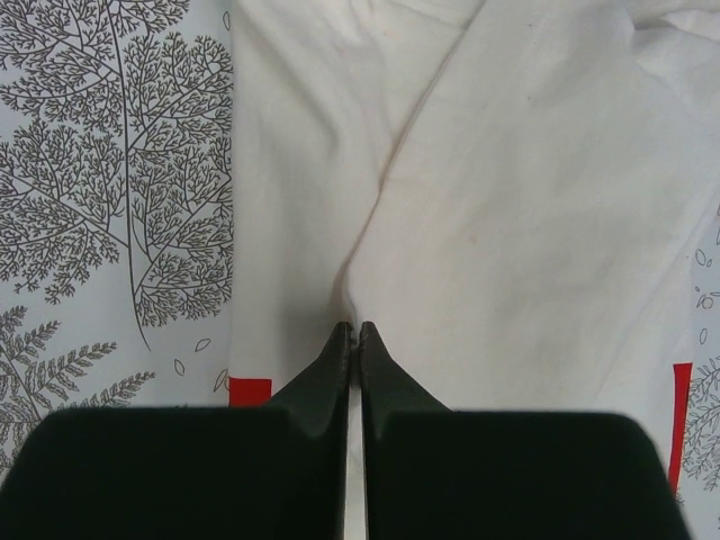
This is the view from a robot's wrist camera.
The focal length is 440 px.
Length of the straight line joining the spot at column 506, row 54 and the spot at column 657, row 276, in mm? No need to be exact.
Answer: Straight line: 108 millimeters.
At what distance from the camera does the spot at column 92, row 384 appear, in mm? No need to be exact.
Answer: Its depth is about 164 millimeters.
In this picture, how far from the camera is the spot at column 506, row 54, in mm? No need to be exact.
Answer: It's roughly 171 millimeters from the lens.
